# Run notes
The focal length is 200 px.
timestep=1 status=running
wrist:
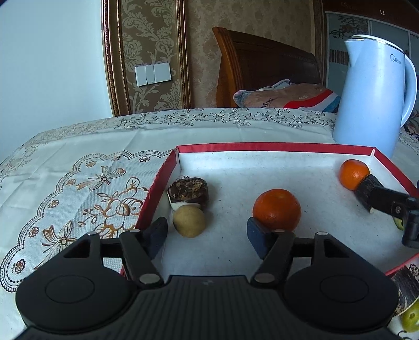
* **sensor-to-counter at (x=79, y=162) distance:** 30.0 cm
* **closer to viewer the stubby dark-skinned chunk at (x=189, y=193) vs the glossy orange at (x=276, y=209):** The glossy orange
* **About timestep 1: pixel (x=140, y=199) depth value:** 21.5 cm
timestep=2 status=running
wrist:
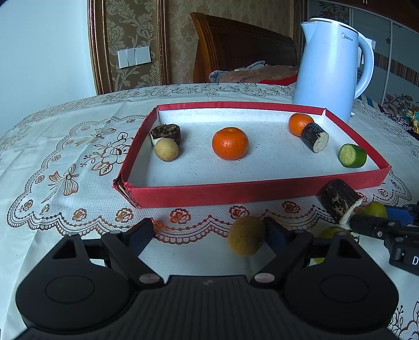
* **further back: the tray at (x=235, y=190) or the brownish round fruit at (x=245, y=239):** The tray
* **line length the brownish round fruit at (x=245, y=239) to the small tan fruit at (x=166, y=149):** 13.9 cm
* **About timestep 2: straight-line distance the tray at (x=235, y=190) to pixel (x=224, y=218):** 2.7 cm
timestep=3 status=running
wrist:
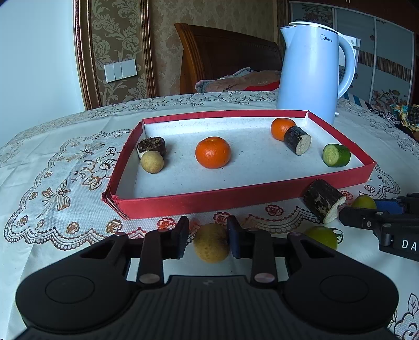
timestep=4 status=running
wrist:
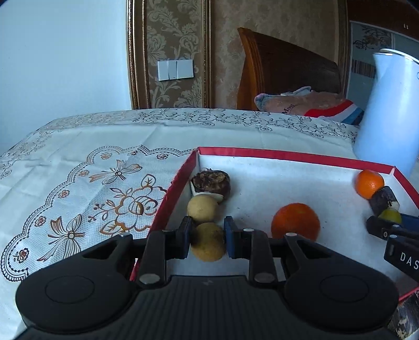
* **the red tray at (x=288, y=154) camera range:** 23.1 cm
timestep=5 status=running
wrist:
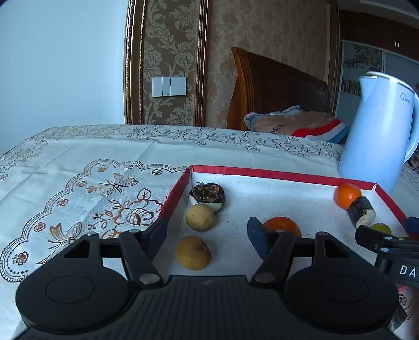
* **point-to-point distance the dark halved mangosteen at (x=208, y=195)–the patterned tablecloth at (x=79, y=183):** 20.9 cm
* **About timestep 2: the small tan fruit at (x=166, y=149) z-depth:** 21.9 cm
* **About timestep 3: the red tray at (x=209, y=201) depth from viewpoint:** 17.6 cm
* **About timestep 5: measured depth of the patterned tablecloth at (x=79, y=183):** 26.2 cm
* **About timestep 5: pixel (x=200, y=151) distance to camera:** 39.1 cm
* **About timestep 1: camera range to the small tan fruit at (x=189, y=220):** 15.4 cm
